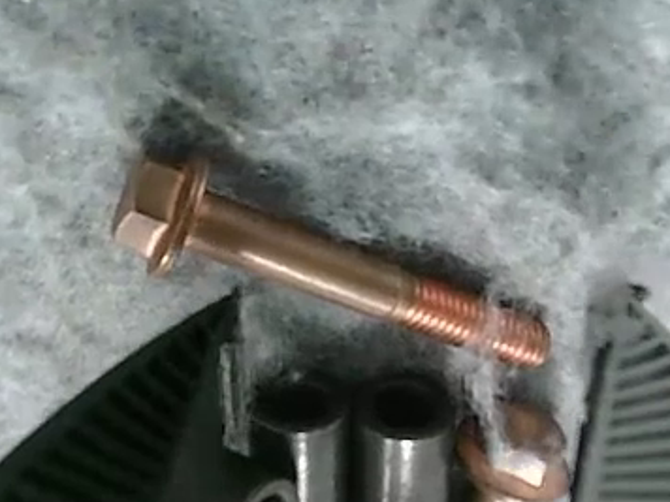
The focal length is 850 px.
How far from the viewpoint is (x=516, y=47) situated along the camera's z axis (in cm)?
12.4

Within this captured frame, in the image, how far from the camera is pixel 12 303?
0.455ft

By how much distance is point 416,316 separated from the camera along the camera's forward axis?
0.137m

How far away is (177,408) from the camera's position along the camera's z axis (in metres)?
0.105

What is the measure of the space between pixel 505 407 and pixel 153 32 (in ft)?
0.286

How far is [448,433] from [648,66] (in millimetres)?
65

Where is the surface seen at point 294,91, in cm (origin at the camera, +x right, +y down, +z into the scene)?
(-0.6, -2.4, 12.5)

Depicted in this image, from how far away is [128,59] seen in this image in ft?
0.395

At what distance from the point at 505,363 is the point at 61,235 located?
0.078 m

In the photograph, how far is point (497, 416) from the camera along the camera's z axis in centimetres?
15.0

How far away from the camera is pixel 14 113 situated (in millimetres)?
123

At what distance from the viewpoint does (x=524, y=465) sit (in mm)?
145

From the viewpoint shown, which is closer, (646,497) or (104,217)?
(646,497)

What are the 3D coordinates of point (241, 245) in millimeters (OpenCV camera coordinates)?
(-14, -1, 126)

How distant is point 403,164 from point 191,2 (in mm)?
40

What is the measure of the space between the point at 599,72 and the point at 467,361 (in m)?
0.054

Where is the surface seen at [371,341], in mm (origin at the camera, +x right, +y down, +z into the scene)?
(6, 15, 147)

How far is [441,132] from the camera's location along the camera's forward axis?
0.129 meters

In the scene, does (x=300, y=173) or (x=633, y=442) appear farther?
(x=300, y=173)

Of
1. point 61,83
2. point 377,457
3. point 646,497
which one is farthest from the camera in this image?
point 377,457

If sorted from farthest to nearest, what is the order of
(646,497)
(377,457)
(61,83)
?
(377,457) → (61,83) → (646,497)

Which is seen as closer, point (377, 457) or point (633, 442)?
point (633, 442)
